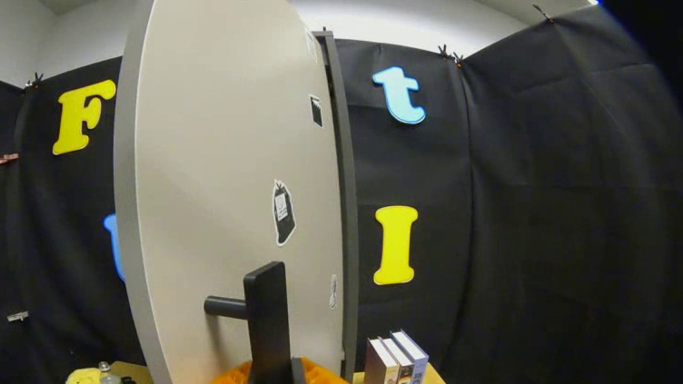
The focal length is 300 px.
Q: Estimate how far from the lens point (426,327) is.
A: 101.6 cm
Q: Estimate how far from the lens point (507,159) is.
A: 96.1 cm
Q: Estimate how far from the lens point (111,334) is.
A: 66.4 cm
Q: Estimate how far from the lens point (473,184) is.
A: 107.9 cm
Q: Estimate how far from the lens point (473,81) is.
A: 107.0 cm
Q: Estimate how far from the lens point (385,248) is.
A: 99.8 cm
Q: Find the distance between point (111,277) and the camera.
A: 70.5 cm
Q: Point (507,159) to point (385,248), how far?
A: 58.7 cm
